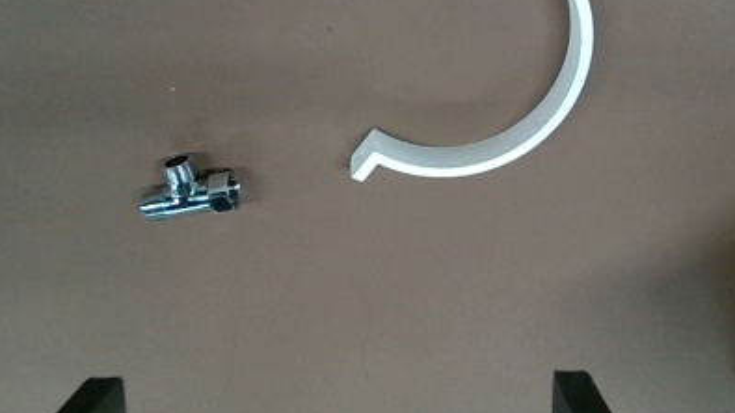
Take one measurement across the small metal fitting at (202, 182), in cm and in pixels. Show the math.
Real size ≈ 5.4 cm
Opposite edges: (154, 188), (236, 179)
Size in the image = sqrt((236 - 154)^2 + (188 - 179)^2) = 82 px
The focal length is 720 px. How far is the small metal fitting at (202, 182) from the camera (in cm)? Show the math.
Distance from the camera = focal length * real size / size in the image = 720 * 5.4 / 82 = 47.4 cm
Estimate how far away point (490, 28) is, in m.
0.417
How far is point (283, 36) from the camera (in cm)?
41.5
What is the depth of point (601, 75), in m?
0.432
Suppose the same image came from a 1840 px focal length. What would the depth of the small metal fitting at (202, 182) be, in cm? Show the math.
Distance from the camera = focal length * real size / size in the image = 1840 * 5.4 / 82 = 121.2 cm
